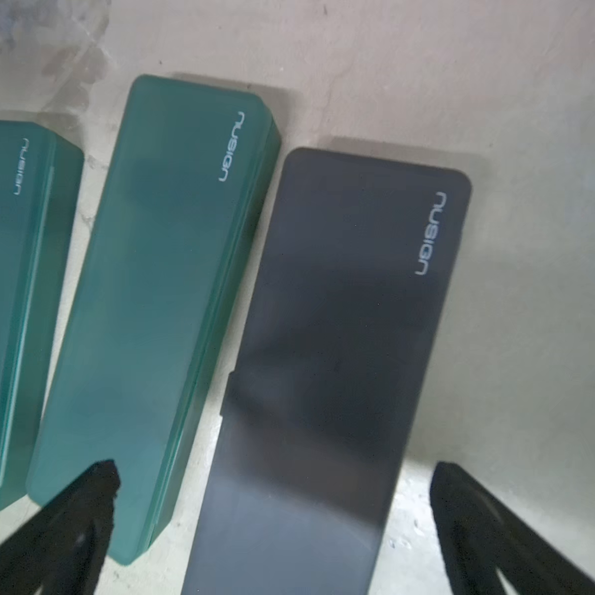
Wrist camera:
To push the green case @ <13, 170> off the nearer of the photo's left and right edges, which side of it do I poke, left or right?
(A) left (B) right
(B)
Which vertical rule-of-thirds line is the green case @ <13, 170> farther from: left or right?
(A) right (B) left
(A)
